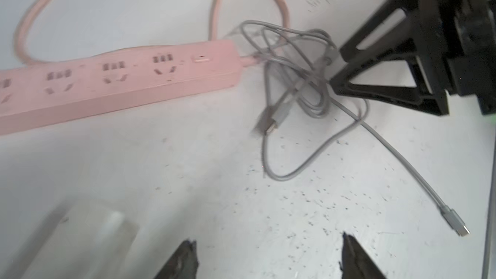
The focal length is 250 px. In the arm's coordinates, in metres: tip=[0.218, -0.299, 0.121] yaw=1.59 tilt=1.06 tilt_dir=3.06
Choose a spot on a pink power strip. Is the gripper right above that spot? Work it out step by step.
Pink power strip: at (7, 101)
Where the gripper would land: (240, 266)
Error right in the image ~ -0.188 m
Error up in the image ~ 0.102 m
Image right, in the arm's axes = (cos(yaw), sin(yaw)) = (cos(1.59), sin(1.59)) = (-0.019, 1.000)
Image up, in the arm's axes = (-sin(yaw), cos(yaw)) = (-1.000, -0.019)
Move = error right * image right + error up * image up = -0.188 * (-0.019, 1.000) + 0.102 * (-1.000, -0.019) = (-0.098, -0.190) m
Goal = tip + move = (0.218, -0.299) + (-0.098, -0.190) = (0.120, -0.489) m
Distance to move = sqrt((-0.098)**2 + (-0.190)**2) = 0.214 m
Lined up (within 0.02 m)? 0.214 >= 0.02, so no
